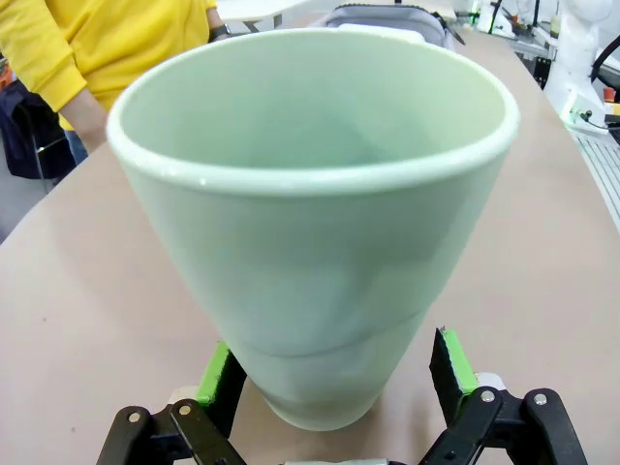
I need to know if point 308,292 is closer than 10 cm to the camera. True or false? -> True
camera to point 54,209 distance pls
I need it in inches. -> ~11.7 in
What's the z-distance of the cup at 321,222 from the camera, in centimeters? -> ~5.1 cm
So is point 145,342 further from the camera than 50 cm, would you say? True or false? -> False
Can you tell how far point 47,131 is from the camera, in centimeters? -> ~159.6 cm
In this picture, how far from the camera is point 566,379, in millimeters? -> ~165 mm
